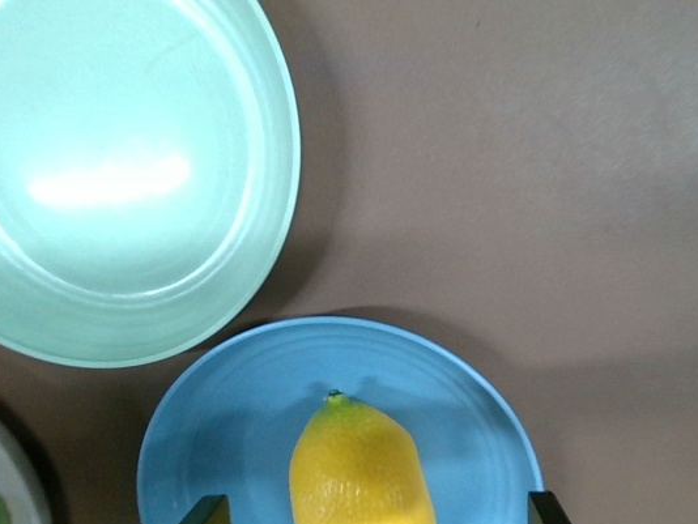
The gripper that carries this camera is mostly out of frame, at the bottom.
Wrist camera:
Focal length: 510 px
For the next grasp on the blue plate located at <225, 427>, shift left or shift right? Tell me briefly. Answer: Left for the blue plate located at <225, 427>.
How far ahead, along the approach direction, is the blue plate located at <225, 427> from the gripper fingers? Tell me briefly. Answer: Around 9.0 cm forward.
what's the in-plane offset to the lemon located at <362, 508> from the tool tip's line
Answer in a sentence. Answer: The move is 0.9 cm left and 2.0 cm down.
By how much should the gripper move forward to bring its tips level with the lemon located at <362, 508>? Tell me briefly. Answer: Around 3.3 cm to go.
